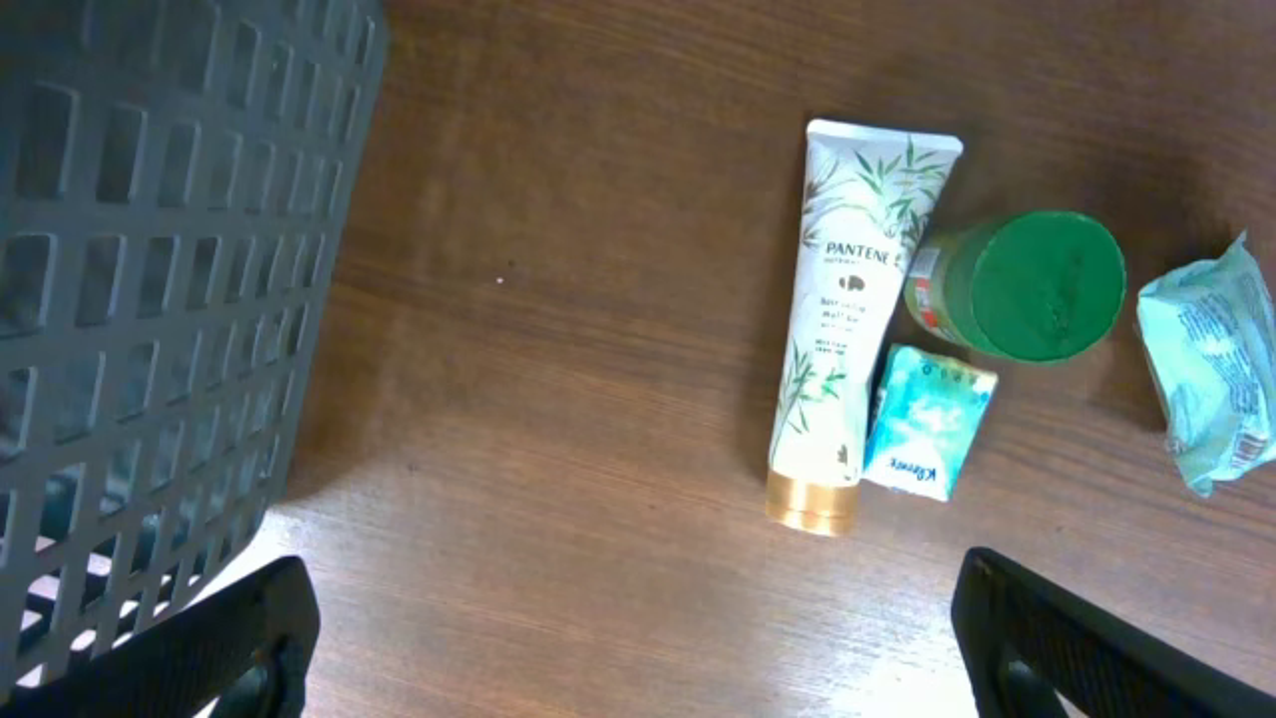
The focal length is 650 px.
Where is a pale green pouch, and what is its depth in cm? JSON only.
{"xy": [1207, 326], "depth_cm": 32.3}
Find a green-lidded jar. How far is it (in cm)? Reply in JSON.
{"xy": [1017, 280], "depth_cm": 27.4}
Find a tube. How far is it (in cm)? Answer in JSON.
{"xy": [880, 170], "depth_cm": 32.6}
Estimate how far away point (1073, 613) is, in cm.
7.4
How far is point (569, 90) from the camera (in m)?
0.351
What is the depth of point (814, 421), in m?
0.327
